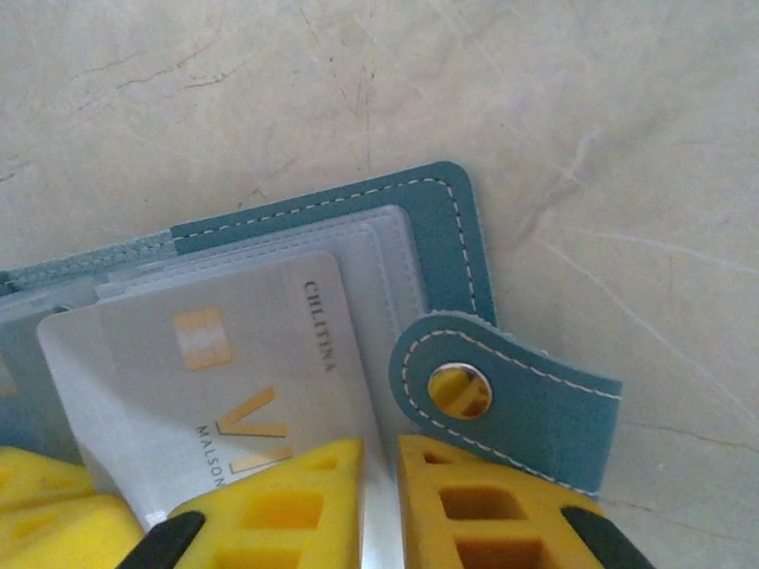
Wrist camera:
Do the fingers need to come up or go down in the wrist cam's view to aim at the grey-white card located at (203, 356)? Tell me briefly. The gripper should go up.
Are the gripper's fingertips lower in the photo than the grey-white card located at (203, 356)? Yes.
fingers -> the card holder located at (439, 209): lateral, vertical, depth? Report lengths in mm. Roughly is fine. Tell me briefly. Should be 10 mm right, 48 mm up and 13 mm forward.
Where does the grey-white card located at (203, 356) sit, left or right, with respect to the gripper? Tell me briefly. Pretty sure it's left.
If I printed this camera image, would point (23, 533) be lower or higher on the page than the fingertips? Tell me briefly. In the camera image, point (23, 533) appears lower than the fingertips.
